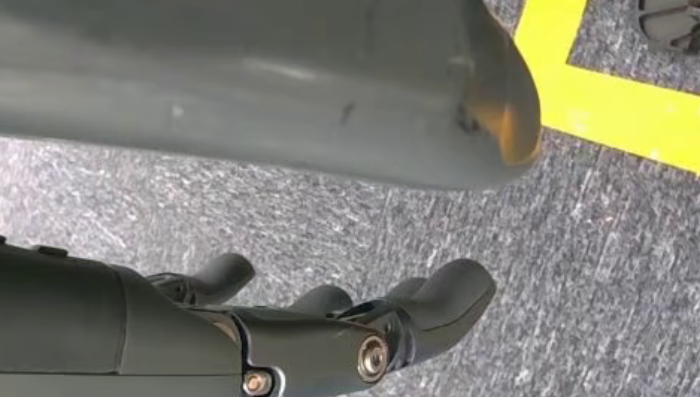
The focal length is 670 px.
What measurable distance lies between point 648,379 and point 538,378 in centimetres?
9.8

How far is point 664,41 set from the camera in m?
0.576

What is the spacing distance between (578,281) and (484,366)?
13.0cm

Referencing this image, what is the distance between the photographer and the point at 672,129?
587 millimetres

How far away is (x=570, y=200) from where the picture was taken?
63.5cm

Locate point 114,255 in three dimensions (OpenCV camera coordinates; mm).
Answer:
(-376, 91, 1049)

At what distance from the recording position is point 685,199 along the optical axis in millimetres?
578

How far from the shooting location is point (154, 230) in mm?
991

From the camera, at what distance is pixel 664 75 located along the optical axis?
0.591 meters

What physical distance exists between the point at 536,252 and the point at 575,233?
42 mm

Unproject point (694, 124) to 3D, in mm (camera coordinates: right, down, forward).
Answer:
(291, -63, 576)

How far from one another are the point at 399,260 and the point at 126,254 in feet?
1.633

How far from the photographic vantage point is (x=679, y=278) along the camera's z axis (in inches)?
22.78

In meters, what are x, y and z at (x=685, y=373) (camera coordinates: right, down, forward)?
(0.280, 0.146, 0.575)

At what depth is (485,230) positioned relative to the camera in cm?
68.3

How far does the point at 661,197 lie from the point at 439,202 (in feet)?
0.709

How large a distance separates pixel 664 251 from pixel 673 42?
178 millimetres

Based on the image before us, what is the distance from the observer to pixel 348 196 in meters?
0.786
